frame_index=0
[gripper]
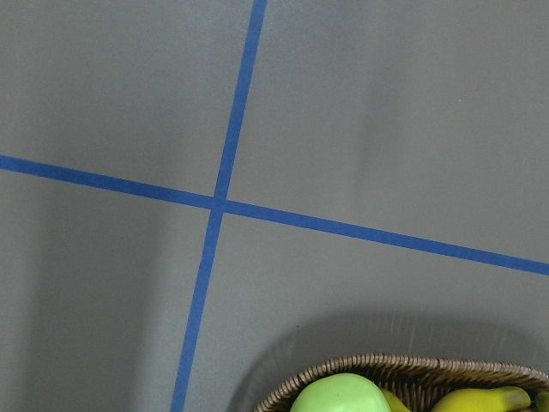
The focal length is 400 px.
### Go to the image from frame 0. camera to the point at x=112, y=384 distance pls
300 millimetres

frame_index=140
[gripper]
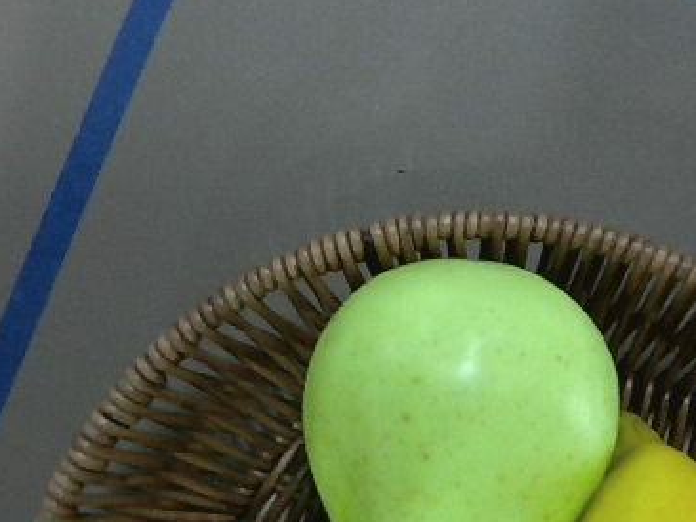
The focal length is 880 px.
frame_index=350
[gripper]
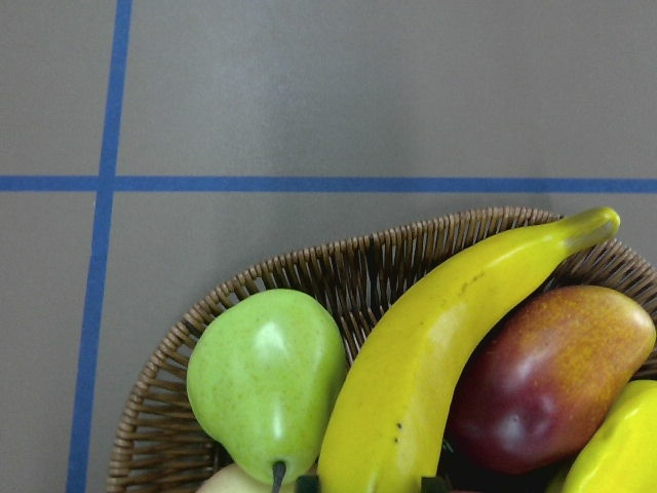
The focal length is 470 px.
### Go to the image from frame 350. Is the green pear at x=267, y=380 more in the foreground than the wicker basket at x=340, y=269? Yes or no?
yes

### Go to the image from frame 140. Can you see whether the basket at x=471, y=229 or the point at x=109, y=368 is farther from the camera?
the point at x=109, y=368

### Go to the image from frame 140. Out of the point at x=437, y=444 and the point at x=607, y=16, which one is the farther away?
the point at x=607, y=16

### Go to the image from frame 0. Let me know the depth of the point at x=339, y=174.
309 millimetres

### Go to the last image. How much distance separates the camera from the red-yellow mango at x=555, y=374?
203 millimetres

